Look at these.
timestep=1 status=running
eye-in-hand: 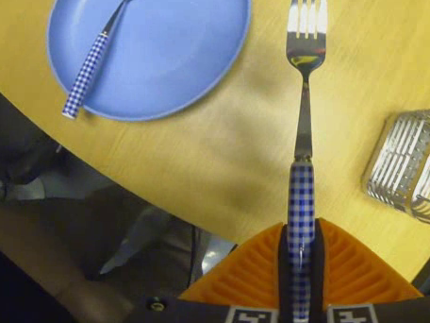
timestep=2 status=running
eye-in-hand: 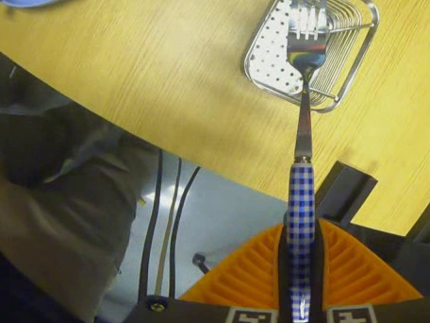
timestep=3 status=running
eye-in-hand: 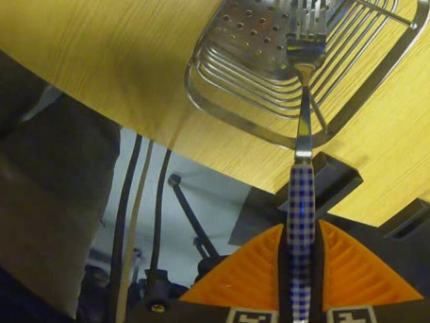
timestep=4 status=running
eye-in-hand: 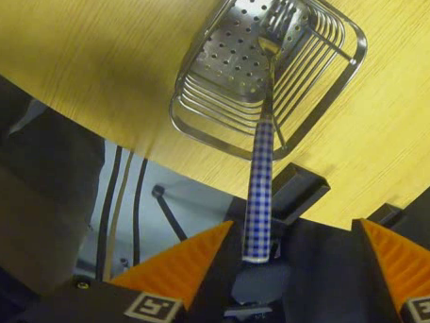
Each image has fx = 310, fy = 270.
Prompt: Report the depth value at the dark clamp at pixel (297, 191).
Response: 332 mm

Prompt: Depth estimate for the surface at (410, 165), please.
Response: 327 mm

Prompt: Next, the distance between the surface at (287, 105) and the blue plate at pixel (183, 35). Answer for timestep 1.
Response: 126 mm

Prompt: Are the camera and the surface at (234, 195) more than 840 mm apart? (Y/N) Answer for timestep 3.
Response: Y

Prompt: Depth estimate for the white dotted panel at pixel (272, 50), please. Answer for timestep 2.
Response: 268 mm

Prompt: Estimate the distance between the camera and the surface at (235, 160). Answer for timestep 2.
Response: 327 mm

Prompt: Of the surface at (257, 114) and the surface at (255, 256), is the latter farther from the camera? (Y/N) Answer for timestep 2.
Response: N

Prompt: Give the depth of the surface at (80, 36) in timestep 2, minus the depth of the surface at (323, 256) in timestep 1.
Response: 170 mm

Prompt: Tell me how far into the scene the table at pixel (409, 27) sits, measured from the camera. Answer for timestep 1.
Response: 249 mm

